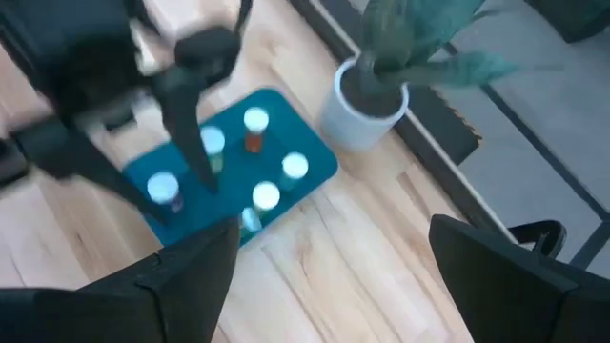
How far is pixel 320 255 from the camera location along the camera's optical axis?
0.36 m

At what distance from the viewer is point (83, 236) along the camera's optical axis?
31.2 centimetres

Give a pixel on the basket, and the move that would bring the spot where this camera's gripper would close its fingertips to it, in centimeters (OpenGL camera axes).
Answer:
[315, 157], offset (-0.1, 3.6, -24.5)

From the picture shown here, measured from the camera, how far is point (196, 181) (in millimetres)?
358

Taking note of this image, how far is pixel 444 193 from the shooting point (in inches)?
16.78

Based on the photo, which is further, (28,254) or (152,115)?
(152,115)

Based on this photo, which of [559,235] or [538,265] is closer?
[538,265]

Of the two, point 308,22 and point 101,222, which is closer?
point 101,222

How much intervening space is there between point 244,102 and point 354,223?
0.630 ft

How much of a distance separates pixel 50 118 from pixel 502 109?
6.567ft

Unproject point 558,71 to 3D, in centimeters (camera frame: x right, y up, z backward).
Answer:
(157.0, 63.0, -191.7)

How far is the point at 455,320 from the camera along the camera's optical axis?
36.6 centimetres

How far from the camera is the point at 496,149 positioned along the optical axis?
159.6 cm

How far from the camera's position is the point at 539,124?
1.73 m

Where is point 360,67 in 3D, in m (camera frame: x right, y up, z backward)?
(0.058, 0.114, -0.334)

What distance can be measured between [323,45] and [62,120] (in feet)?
1.25

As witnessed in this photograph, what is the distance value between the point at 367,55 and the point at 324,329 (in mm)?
285

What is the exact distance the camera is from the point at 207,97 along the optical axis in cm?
40.0
